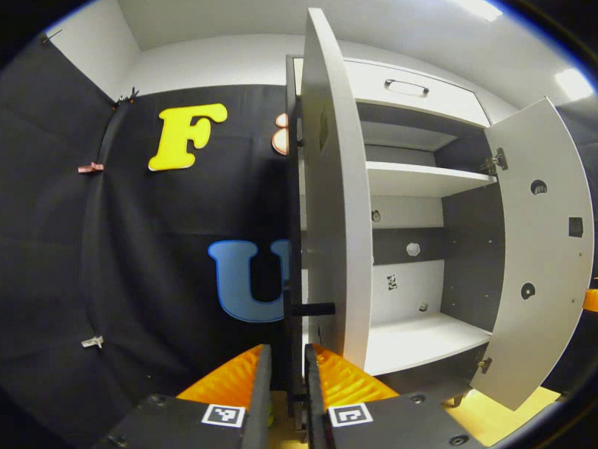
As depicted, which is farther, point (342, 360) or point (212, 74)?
point (212, 74)

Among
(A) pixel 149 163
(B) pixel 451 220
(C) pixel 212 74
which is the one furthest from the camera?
(C) pixel 212 74

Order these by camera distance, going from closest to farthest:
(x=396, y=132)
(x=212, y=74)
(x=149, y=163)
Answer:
(x=396, y=132) < (x=149, y=163) < (x=212, y=74)

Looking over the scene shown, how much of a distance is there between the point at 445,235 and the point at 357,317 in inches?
29.22

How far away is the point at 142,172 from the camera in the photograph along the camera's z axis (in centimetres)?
70.6

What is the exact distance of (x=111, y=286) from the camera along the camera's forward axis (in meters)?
0.624

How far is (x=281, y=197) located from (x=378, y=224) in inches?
12.78

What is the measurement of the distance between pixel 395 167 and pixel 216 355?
849 mm

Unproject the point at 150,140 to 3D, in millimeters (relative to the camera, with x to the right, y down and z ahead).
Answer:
(-560, -378, 722)

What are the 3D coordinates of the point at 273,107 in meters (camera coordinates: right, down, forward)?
(-0.091, -0.525, 0.820)

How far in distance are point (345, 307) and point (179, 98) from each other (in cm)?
106.8

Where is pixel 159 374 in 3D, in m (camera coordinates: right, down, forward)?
(-0.545, 0.673, 0.628)

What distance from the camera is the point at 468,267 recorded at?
565 millimetres

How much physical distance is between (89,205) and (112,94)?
2.223 feet

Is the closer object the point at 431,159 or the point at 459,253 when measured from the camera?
the point at 459,253

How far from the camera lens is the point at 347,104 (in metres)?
0.130

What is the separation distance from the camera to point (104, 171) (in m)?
0.658

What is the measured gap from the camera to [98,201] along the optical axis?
0.633 meters

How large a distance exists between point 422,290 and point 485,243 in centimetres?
29.1

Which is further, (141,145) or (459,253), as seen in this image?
(141,145)

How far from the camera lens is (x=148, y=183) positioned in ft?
2.322

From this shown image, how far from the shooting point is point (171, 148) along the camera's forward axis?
731 mm

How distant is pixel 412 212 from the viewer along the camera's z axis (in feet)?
2.314
